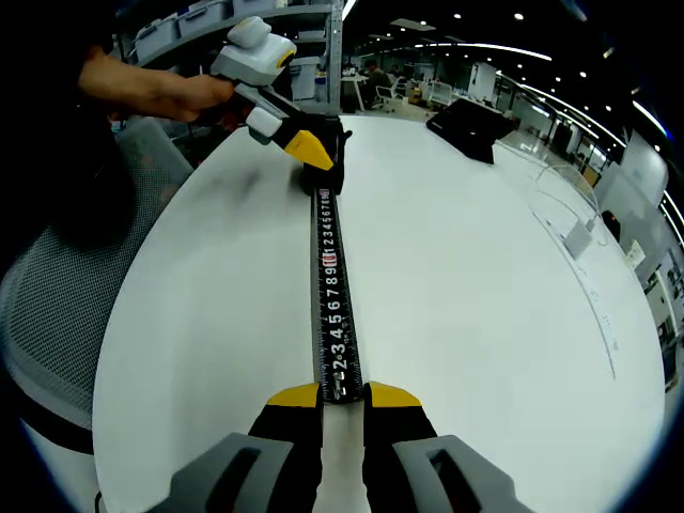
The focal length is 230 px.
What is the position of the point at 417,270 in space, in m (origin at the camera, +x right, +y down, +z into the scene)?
(0.062, -0.001, 0.186)

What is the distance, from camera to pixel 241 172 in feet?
0.968

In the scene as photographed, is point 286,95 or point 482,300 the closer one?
point 482,300

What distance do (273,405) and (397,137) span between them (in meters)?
0.497

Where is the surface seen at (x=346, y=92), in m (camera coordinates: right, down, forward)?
(0.038, -3.149, 3.043)

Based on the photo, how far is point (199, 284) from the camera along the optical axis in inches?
6.59

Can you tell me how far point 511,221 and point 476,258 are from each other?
126mm

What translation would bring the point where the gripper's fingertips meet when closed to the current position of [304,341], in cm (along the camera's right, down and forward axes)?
(-3.1, -1.5, 2.0)

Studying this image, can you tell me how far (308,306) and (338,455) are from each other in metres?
0.105

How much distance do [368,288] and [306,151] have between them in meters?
0.144

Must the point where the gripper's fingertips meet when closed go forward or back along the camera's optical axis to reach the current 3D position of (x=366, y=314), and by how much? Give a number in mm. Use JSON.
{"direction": "forward", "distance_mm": 34}

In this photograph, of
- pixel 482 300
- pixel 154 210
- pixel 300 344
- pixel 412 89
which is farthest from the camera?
pixel 412 89

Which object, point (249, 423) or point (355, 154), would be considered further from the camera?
point (355, 154)

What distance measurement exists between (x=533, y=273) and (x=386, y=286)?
186mm

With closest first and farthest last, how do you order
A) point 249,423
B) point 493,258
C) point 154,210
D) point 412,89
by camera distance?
1. point 249,423
2. point 493,258
3. point 154,210
4. point 412,89

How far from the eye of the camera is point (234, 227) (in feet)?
0.700

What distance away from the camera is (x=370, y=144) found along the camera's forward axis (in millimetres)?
365

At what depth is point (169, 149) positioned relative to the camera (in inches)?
10.31

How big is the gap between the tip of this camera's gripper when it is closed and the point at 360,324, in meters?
0.039

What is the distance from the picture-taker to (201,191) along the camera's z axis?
266 mm

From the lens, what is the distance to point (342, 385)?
109 millimetres

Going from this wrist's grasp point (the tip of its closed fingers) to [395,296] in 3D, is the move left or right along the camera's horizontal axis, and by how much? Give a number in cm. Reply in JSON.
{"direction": "right", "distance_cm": 3.5}

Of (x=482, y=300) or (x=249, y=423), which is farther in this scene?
(x=482, y=300)

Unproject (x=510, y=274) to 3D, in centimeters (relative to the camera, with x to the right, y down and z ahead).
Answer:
(17.2, 0.2, 19.0)

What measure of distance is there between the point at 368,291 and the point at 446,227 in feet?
0.409

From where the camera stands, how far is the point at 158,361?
0.121 m

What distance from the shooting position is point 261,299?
6.40 inches
